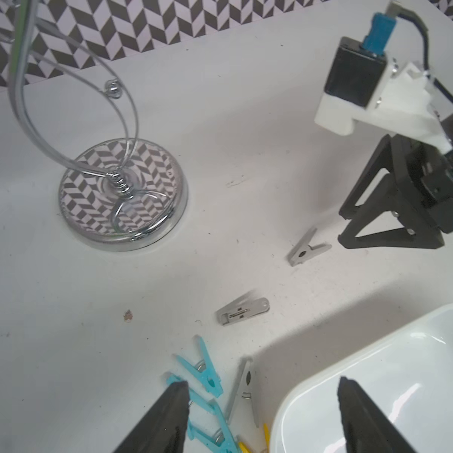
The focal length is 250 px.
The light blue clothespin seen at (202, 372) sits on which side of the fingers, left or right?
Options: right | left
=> left
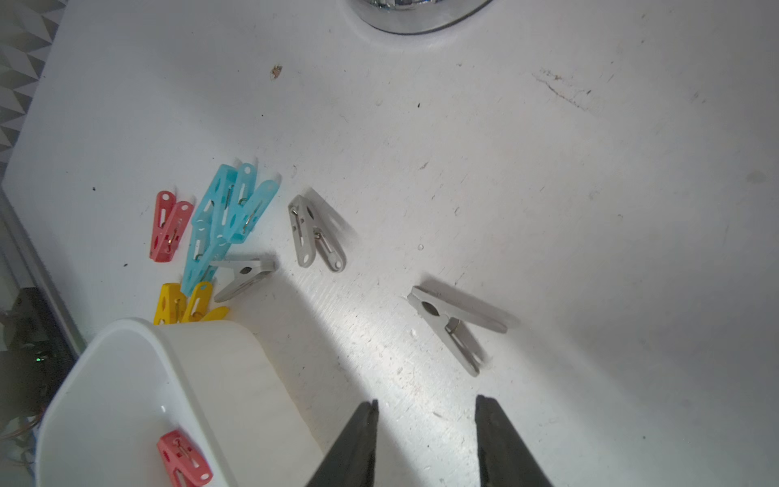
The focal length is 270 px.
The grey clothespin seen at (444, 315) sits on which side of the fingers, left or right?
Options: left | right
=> right
